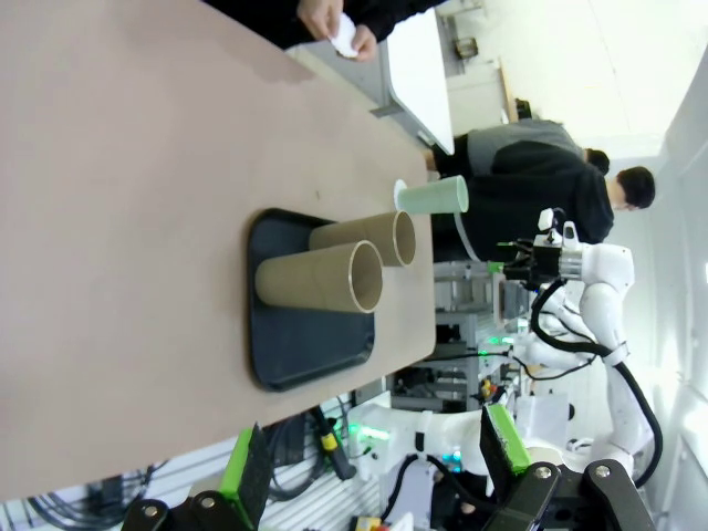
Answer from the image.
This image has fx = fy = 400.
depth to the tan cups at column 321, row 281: 0.47 m
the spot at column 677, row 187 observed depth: 2.67 m
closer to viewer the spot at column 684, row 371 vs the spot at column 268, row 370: the spot at column 268, row 370
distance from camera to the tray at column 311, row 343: 0.64 m
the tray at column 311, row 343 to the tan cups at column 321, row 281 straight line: 0.20 m
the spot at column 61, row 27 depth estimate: 0.27 m
